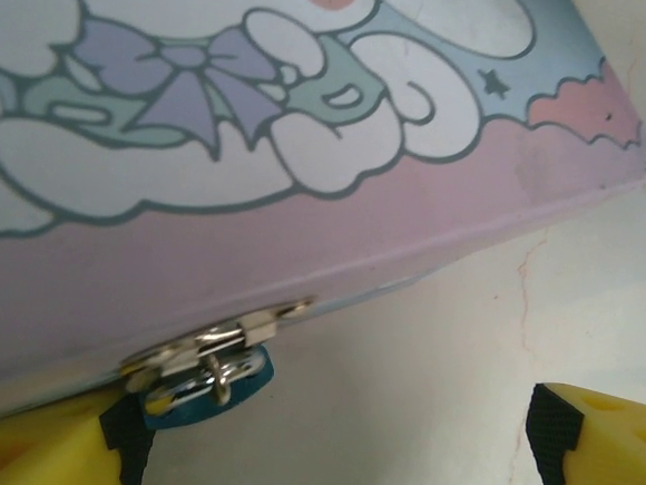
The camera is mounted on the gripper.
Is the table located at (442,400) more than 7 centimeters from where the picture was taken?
Yes.

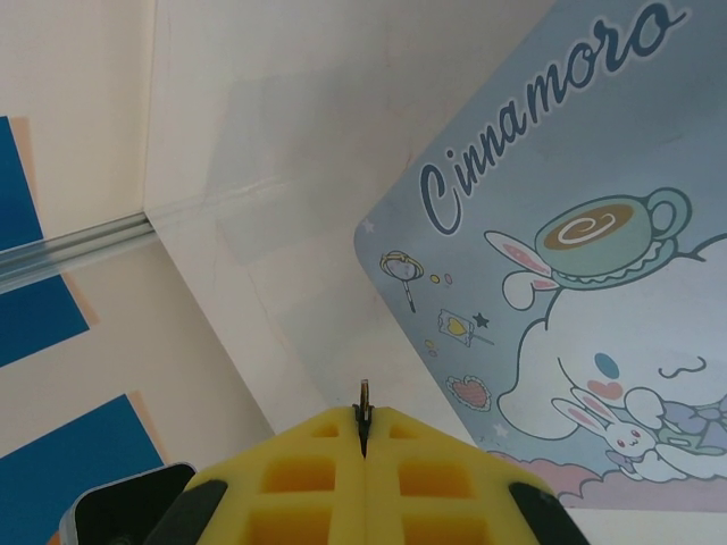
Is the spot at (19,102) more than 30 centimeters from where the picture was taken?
Yes.

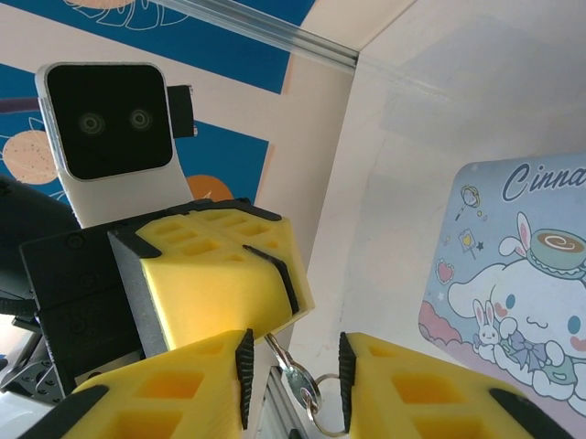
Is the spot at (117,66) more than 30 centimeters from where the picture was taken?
No.

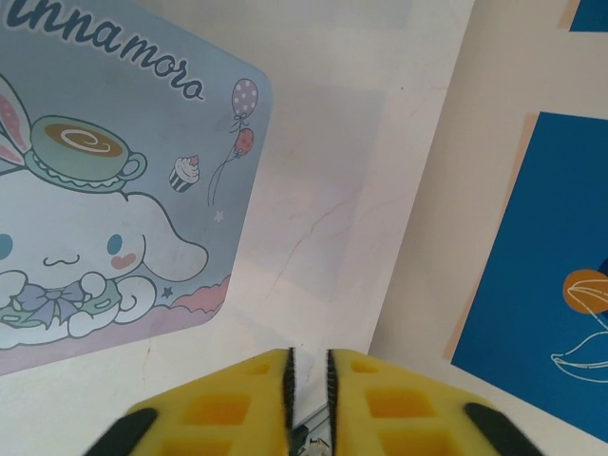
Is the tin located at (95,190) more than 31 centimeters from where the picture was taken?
No.

